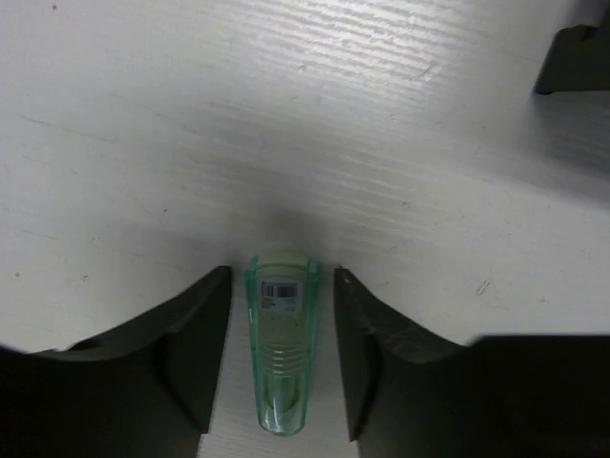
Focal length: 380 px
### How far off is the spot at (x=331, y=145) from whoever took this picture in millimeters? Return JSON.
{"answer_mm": 135}

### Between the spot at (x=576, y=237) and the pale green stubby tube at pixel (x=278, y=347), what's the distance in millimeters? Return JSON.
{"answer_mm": 120}

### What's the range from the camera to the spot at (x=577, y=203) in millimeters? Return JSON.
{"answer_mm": 142}

